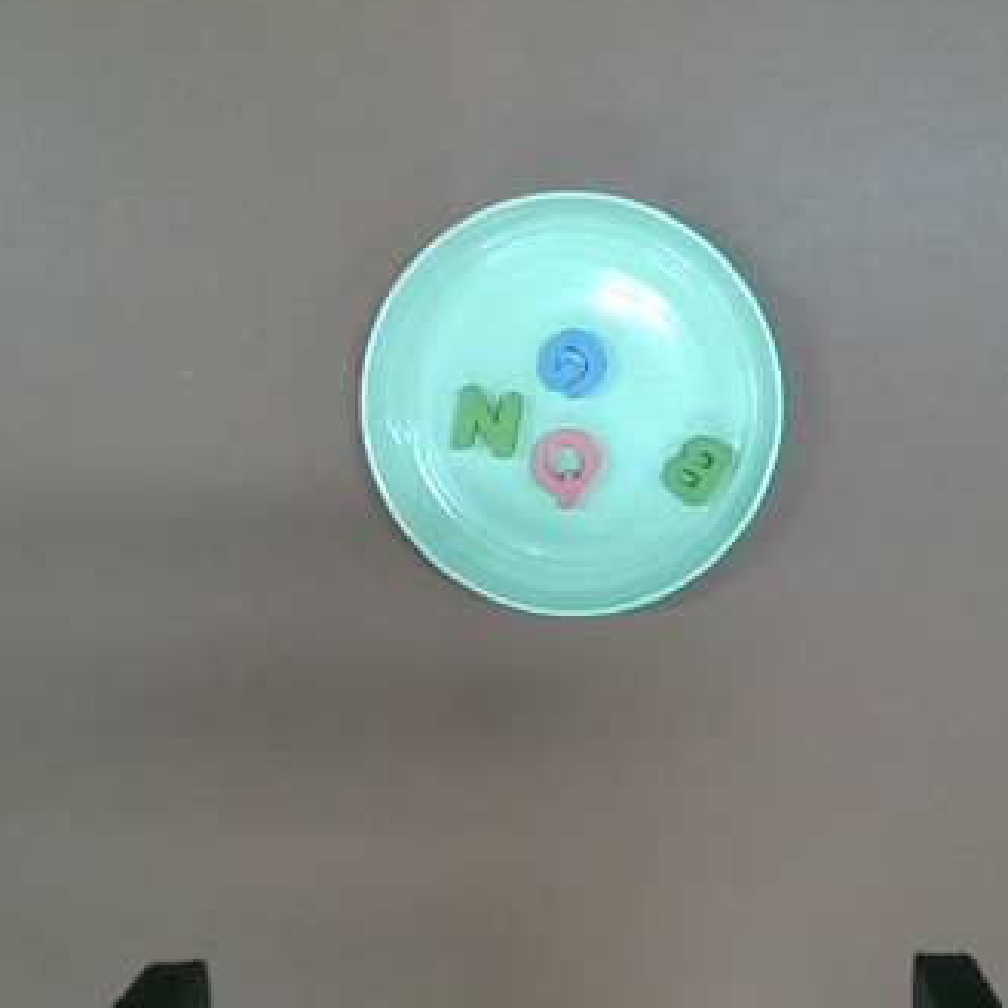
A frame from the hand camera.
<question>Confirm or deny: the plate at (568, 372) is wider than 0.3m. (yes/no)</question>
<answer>No</answer>
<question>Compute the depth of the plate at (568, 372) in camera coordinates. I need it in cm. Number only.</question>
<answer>57.3</answer>
